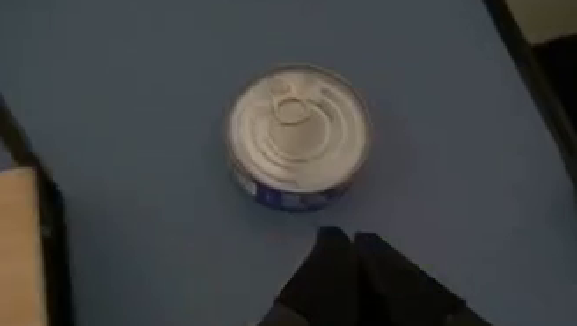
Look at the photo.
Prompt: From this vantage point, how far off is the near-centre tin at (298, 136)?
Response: ~33.2 centimetres

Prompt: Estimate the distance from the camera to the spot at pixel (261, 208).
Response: ~34.2 centimetres

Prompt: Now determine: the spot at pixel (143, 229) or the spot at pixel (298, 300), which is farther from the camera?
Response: The spot at pixel (143, 229)

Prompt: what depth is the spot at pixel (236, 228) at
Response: ~33.5 centimetres

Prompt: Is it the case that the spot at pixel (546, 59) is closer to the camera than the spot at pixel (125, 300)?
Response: Nope

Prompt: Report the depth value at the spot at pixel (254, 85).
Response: ~34.6 centimetres

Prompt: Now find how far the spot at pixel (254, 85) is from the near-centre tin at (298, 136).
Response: ~4.3 centimetres

